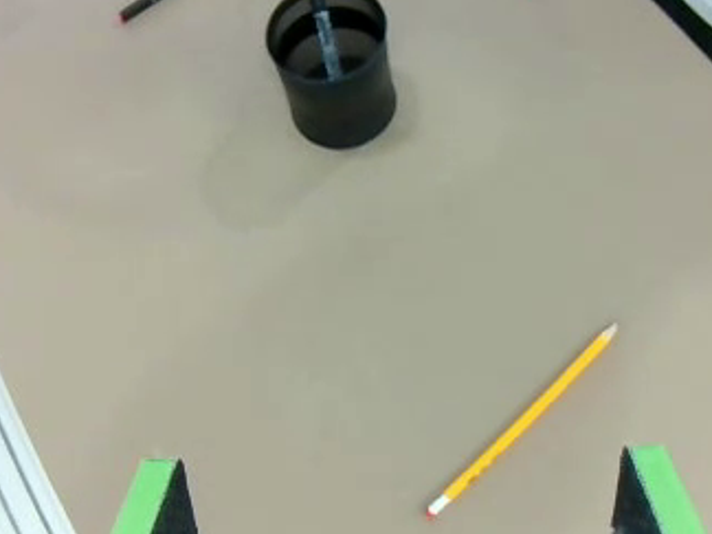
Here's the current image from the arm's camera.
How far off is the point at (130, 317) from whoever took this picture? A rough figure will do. 57 cm
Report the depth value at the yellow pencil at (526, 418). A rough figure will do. 51 cm
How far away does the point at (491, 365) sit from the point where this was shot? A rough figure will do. 53 cm
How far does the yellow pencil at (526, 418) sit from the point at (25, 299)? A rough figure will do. 39 cm
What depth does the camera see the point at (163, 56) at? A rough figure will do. 64 cm
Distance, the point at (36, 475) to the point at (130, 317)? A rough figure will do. 23 cm
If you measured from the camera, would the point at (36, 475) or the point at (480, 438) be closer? the point at (480, 438)
